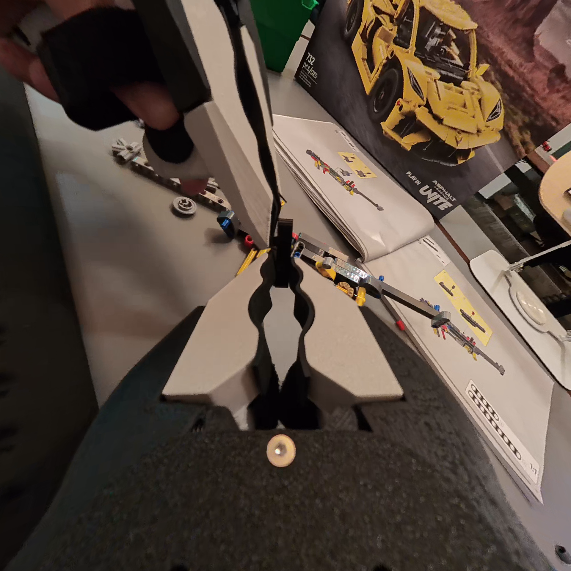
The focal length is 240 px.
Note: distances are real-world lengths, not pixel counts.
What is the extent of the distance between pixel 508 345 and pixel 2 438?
0.471m

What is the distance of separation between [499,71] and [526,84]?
3.7 centimetres

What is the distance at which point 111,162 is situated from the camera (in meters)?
0.196

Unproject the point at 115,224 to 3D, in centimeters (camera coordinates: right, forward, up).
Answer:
(-12.3, 17.3, 4.4)

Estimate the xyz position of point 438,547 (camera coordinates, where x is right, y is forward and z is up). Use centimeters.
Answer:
(2.4, 3.8, -4.2)

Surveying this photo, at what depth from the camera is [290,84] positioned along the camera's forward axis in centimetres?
43.8

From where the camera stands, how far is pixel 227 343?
3.13 inches

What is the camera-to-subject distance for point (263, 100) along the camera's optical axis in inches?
4.94

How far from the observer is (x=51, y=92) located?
107mm

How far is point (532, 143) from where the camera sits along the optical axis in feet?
1.056

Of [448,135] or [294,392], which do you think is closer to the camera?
[294,392]

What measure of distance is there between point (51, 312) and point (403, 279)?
31.0cm

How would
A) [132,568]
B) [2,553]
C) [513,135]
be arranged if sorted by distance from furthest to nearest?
[513,135]
[2,553]
[132,568]

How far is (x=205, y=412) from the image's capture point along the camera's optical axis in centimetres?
6.1

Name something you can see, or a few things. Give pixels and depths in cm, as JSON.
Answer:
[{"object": "green bin", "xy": [278, 34], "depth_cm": 38.1}, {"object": "yellow car", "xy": [432, 92], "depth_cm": 35.5}, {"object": "upright black beam", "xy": [283, 247], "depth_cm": 12.9}]

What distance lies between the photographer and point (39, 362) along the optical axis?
4.23 inches

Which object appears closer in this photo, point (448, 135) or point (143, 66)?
point (143, 66)

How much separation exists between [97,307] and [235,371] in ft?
0.403
